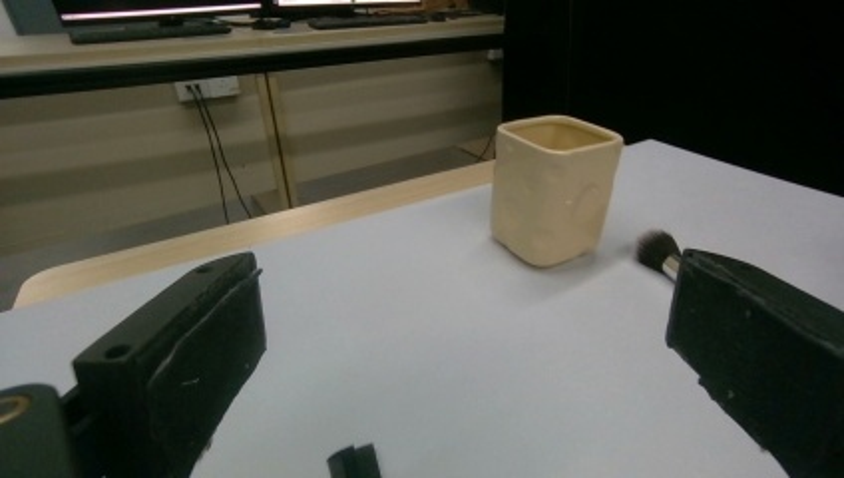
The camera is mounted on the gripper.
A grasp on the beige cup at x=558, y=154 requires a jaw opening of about 95 millimeters.
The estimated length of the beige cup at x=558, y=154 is 137 millimeters.
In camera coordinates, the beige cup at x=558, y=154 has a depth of 314 millimeters.
